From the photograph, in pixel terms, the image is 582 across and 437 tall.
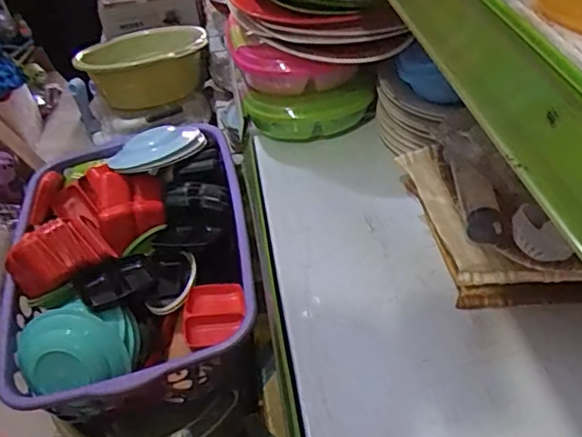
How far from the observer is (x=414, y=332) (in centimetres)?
54.3

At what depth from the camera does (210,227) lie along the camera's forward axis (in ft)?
2.68

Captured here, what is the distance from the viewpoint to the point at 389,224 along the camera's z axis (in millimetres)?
650

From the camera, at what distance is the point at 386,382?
0.51 meters

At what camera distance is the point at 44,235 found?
737 mm

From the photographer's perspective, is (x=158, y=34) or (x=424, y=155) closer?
(x=424, y=155)

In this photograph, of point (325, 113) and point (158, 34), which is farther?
point (158, 34)

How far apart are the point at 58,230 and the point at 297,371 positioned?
1.294ft

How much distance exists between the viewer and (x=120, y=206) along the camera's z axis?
81.9cm

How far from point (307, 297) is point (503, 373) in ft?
0.62

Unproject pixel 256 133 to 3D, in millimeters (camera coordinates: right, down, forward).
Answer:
(-47, -115, 793)

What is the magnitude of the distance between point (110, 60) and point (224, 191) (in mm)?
408

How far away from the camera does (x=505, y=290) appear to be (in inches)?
20.30

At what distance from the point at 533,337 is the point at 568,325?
0.03 m

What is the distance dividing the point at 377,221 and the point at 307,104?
6.82 inches

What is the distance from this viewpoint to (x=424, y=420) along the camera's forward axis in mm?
482

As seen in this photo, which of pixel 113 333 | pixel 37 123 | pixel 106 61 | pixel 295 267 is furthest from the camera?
pixel 37 123

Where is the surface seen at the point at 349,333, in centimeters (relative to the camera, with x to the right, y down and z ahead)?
(5.5, 10.7, 54.5)

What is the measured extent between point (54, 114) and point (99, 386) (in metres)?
2.24

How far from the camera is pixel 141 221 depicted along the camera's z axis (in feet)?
2.76

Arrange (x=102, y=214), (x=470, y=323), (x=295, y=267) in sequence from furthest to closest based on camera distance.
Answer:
(x=102, y=214) > (x=295, y=267) > (x=470, y=323)

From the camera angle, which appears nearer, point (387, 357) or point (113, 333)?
point (387, 357)

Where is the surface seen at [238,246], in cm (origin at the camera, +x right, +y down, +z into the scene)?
(-7.0, 3.7, 78.2)
